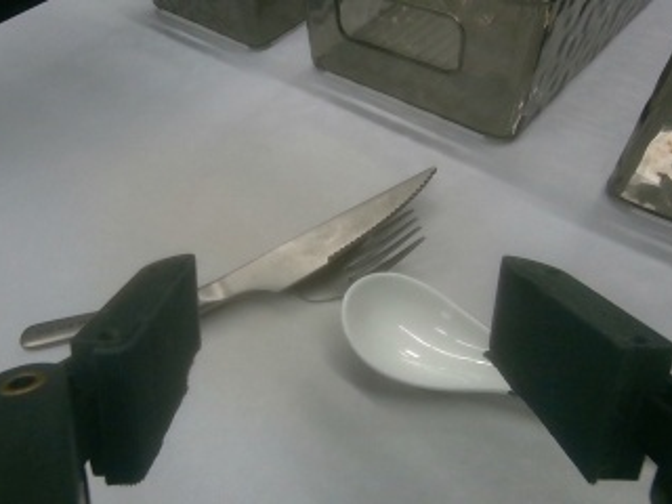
how far away is the white spoon at <410, 334> from the surface at <601, 290>
(1) 5.0cm
(2) 8.5cm
(3) 24.5cm
(4) 14.5cm

(2) 8.5cm

how far away is the surface at <127, 397> from the surface at <112, 379>

0.4cm

how far away is the surface at <307, 101> from the surface at <166, 255>
(1) 5.7cm
(2) 21.3cm
(3) 8.8cm
(4) 13.7cm

(4) 13.7cm

how far away is the surface at <349, 156> from the surface at <196, 78>
(1) 14.6cm
(2) 10.1cm
(3) 21.2cm
(4) 30.8cm

(1) 14.6cm

